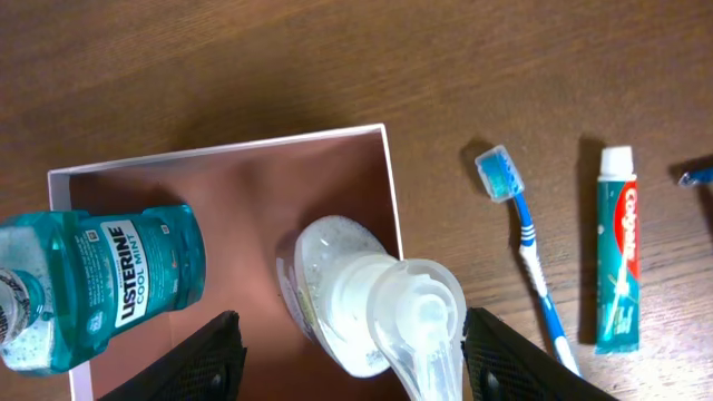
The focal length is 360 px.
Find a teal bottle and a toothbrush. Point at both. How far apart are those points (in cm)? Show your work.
Teal bottle: at (97, 272), depth ≈ 17.7 cm
Toothbrush: at (498, 173), depth ≈ 25.4 cm
Gap in the image plane ≈ 23.4 cm
Depth gap = 25.4 - 17.7 = 7.7 cm
Total distance = √(gap in the image plane² + depth gap²) = √(23.4² + 7.7²) = 24.6 cm
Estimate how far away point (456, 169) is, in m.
0.271
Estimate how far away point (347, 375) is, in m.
0.277
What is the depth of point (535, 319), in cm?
26.5
